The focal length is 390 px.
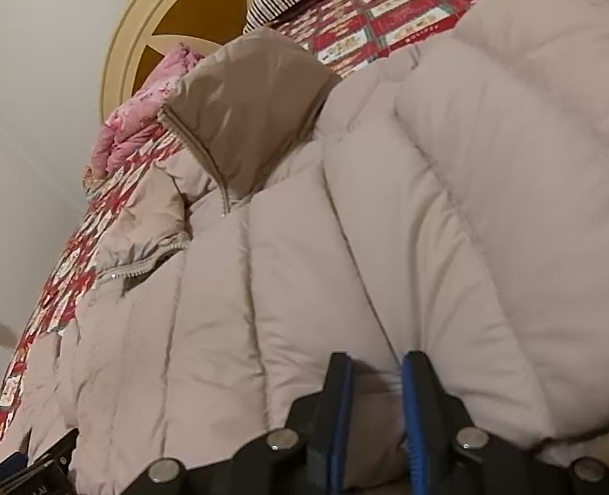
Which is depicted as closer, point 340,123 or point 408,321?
point 408,321

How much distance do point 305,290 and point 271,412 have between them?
4.2 centimetres

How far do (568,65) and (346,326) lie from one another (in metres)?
0.102

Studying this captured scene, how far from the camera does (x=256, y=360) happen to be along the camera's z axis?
0.124 metres

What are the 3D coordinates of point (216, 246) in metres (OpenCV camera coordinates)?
(-0.042, -0.001, 0.180)

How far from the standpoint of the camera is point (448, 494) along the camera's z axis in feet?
0.187

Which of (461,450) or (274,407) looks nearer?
(461,450)

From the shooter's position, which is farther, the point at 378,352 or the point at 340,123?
the point at 340,123

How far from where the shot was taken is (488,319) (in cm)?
8.5

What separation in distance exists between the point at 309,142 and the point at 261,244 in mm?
101

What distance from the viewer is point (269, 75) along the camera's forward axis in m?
0.229

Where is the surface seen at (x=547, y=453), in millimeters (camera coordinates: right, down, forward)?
(53, 47, 66)

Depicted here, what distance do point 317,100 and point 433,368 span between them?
20.3 centimetres

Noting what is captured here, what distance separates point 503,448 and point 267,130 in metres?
0.216

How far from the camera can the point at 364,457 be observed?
9.1cm

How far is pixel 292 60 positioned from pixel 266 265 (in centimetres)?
15.6

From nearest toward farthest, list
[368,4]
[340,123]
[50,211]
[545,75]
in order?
1. [545,75]
2. [340,123]
3. [368,4]
4. [50,211]

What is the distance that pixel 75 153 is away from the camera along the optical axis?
1.880 meters

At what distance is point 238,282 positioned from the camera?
152mm

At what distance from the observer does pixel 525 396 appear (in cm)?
7.2

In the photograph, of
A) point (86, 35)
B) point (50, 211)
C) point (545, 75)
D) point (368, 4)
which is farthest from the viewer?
point (50, 211)

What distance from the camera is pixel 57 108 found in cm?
169.2

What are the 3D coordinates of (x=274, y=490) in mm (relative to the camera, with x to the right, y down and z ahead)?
(-7, 44, 62)
